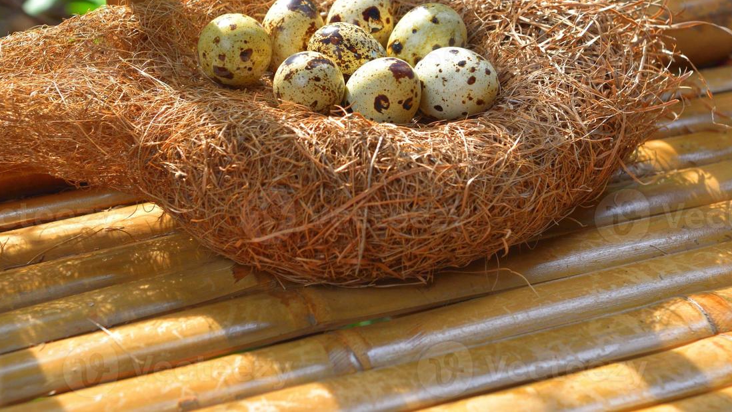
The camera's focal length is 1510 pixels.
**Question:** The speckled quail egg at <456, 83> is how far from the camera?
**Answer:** Approximately 22.4 inches.

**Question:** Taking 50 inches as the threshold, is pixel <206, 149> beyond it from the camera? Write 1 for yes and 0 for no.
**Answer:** 0

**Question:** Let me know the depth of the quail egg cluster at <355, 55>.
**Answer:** 23.3 inches or so.

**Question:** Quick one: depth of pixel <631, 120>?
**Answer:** Roughly 21.9 inches.

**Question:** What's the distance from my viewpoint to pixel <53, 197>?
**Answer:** Pixel <53, 197> sits about 23.7 inches away.

